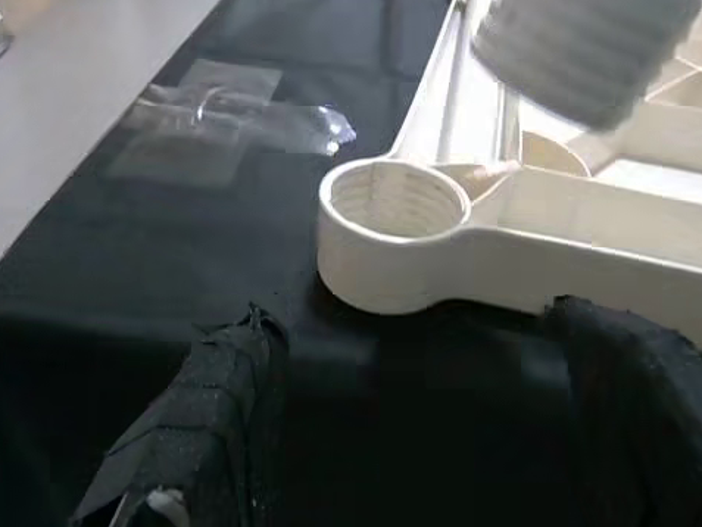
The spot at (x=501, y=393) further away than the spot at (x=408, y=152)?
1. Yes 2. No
2
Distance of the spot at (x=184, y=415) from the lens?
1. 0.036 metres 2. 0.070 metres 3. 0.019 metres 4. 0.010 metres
2
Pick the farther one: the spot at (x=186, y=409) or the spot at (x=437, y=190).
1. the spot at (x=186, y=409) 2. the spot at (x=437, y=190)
2
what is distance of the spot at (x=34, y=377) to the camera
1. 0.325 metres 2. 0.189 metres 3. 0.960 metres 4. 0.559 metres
2
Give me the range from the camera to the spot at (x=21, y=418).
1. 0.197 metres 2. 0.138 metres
1
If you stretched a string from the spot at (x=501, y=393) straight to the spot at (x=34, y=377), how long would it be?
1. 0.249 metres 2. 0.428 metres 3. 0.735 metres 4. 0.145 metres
4
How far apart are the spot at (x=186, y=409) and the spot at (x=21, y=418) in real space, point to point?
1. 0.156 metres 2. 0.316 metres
1
